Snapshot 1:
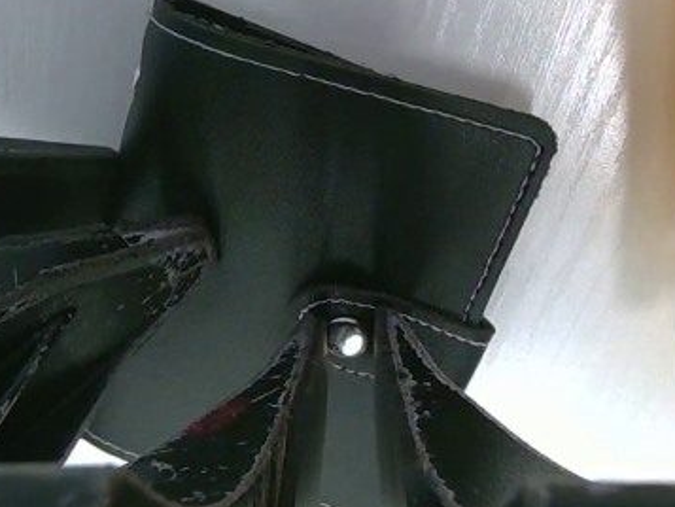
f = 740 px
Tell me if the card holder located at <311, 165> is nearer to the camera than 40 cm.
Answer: Yes
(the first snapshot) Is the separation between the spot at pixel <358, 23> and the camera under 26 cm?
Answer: Yes
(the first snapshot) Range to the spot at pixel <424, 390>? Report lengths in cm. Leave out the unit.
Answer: 10.1
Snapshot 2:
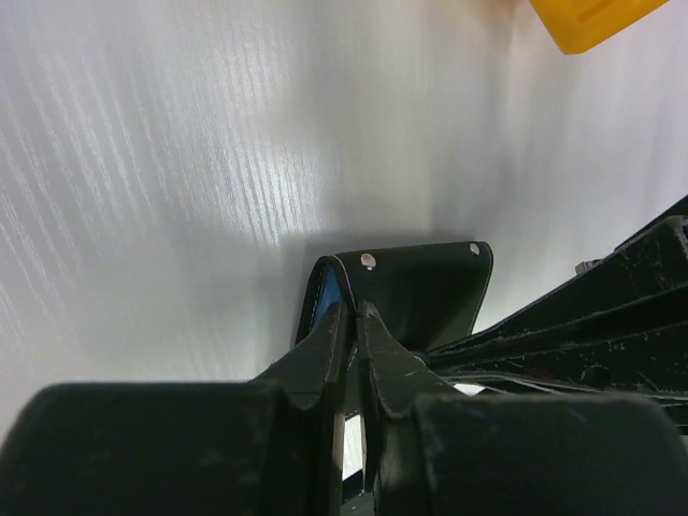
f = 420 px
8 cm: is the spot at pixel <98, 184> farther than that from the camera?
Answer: Yes
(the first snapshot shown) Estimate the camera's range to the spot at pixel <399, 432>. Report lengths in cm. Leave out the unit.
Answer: 8.9
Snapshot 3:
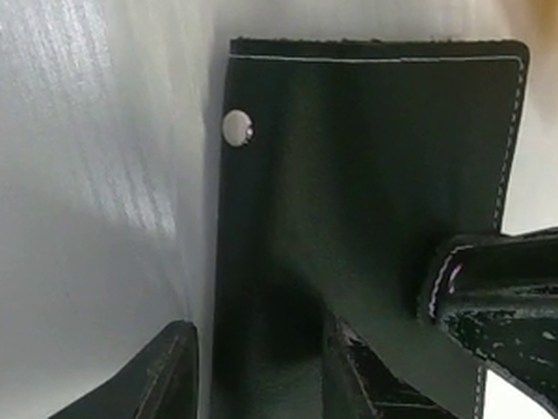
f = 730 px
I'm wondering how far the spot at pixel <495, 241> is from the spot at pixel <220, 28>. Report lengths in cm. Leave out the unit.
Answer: 7.6
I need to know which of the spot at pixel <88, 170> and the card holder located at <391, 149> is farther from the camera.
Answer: card holder located at <391, 149>
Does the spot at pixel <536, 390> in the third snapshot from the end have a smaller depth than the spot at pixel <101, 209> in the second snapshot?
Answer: No
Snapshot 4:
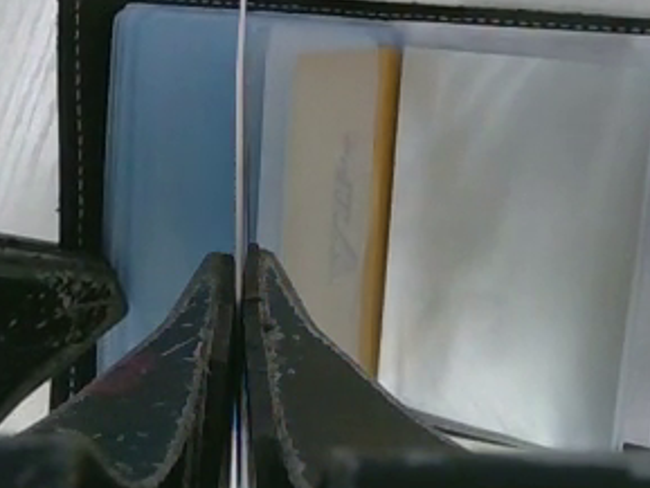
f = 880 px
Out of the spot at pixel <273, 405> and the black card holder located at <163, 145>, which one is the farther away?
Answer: black card holder located at <163, 145>
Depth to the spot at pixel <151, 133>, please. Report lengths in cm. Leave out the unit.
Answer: 17.0
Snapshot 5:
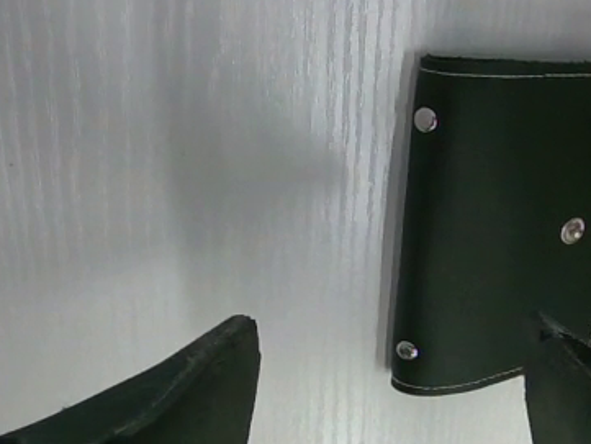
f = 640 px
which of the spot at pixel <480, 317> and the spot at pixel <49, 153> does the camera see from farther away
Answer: spot at pixel <480, 317>
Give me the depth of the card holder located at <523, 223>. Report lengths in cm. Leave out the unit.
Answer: 18.5
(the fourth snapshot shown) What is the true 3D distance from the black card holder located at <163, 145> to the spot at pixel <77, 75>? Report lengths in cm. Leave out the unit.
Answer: 2.2
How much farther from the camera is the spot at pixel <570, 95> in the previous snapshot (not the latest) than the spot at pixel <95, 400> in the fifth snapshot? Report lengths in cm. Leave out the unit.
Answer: 10.3
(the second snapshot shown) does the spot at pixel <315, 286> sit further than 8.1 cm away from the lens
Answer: Yes
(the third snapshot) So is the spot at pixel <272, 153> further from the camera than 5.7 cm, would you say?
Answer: Yes
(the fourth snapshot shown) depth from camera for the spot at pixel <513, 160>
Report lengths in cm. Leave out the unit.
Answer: 20.3
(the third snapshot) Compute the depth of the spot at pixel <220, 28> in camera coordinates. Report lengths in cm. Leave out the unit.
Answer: 14.0
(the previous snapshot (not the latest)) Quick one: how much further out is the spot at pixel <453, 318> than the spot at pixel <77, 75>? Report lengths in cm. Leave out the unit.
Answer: 4.5
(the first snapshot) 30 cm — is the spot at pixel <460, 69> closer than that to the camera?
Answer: Yes
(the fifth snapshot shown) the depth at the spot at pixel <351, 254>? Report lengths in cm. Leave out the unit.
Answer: 18.9
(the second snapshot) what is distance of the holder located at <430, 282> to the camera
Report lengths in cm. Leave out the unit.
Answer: 18.3
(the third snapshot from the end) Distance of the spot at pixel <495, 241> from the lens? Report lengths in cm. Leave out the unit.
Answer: 16.2
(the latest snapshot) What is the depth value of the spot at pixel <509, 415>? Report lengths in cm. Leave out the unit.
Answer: 23.7
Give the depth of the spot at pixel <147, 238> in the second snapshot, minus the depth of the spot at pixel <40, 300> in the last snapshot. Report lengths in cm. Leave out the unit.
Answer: -4.0
